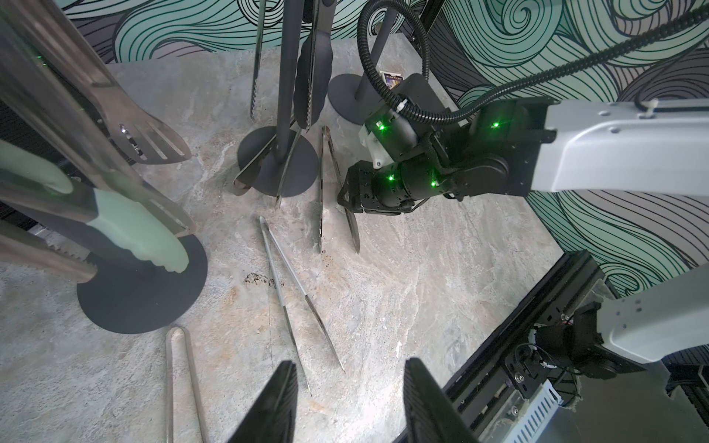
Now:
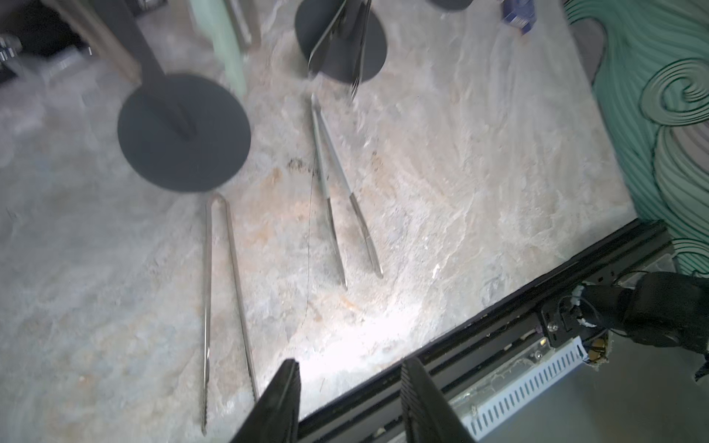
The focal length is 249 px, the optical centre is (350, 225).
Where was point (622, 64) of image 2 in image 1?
hidden
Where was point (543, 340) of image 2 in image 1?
[515, 393]
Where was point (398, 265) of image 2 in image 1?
[362, 352]
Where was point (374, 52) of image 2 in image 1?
[311, 168]
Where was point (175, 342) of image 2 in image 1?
out of view
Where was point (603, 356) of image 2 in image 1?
[576, 394]
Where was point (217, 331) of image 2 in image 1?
out of view
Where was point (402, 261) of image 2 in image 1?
[364, 347]
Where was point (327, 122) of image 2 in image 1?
[276, 235]
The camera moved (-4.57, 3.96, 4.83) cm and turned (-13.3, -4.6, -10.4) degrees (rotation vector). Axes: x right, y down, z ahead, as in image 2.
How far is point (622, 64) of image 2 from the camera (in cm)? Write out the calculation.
Same point in image 1: hidden, so can't triangulate
Estimated depth ~ 52.8 cm
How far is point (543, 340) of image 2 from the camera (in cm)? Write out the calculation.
Same point in image 1: (515, 393)
Lens distortion: small, but non-square pixels can throw off triangulation
Estimated depth ~ 41.4 cm
